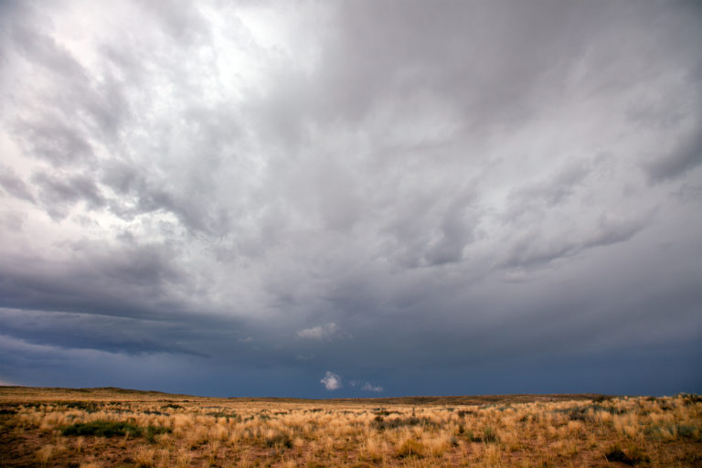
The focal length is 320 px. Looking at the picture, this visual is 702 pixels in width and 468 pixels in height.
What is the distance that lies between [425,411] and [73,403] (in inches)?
1755

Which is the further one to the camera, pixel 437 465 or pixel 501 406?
pixel 501 406

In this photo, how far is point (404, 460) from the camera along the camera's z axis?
12602mm

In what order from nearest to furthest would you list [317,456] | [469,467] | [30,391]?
[469,467]
[317,456]
[30,391]

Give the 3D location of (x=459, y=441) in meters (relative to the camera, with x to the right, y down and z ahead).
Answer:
(4.97, 9.55, 14.83)

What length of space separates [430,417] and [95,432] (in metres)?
20.7

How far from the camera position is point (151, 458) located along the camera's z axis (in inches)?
502

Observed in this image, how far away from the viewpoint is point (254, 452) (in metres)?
14.8

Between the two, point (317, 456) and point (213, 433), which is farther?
point (213, 433)

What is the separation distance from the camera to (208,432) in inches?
711

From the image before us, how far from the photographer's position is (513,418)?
19781mm

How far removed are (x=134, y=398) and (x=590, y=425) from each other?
82706 millimetres

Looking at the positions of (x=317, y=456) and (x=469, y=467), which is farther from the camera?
(x=317, y=456)

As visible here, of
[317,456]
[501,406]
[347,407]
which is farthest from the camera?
[347,407]

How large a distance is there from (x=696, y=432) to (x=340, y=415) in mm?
22845

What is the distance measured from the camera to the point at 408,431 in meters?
16.8

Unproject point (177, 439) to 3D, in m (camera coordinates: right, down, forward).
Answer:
(-9.03, 10.70, 16.83)

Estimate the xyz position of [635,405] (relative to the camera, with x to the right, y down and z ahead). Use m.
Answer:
(17.82, 10.72, 20.20)

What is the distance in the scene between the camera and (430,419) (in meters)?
22.7

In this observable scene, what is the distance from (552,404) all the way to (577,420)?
13700 mm

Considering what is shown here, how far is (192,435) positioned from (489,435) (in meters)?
15.4

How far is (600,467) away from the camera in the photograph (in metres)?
10.4

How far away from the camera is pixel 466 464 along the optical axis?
11.5 m
